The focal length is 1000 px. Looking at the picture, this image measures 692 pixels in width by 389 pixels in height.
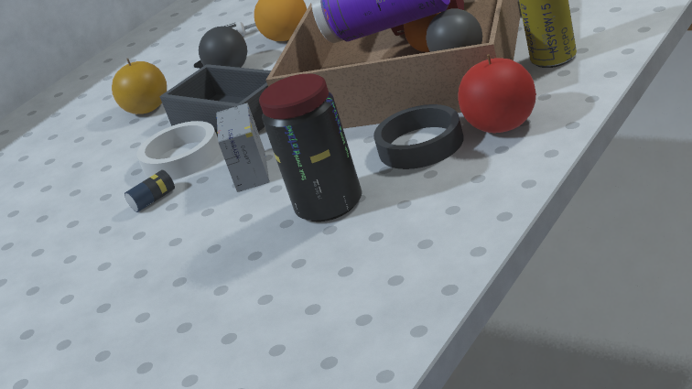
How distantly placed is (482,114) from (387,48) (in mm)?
324

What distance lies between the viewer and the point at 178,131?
1.214 meters

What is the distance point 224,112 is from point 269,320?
32.0 centimetres

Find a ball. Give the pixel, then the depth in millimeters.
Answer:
(222,48), 1331 millimeters

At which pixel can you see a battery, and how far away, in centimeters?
(149,190), 110.0 centimeters

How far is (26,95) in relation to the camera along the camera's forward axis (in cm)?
149.5

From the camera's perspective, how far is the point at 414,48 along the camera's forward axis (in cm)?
124.4

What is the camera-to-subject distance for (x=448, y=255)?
88.3 centimetres

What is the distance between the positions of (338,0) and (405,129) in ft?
0.637

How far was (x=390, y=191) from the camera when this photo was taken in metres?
1.001

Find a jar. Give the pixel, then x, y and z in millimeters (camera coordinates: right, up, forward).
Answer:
(310,147), at (-33, 44, 937)

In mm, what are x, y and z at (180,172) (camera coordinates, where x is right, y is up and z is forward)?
(-189, 25, 1146)

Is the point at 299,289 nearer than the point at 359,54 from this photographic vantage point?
Yes

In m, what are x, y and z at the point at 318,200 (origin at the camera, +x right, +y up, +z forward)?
(-0.026, -0.006, 0.967)

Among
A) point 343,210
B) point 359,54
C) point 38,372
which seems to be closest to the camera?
point 38,372

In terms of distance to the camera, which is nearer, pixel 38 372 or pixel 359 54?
pixel 38 372

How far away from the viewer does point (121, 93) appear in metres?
1.301

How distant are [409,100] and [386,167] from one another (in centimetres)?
10.2

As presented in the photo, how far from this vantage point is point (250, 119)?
1083 mm

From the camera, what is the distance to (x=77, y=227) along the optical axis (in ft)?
3.656
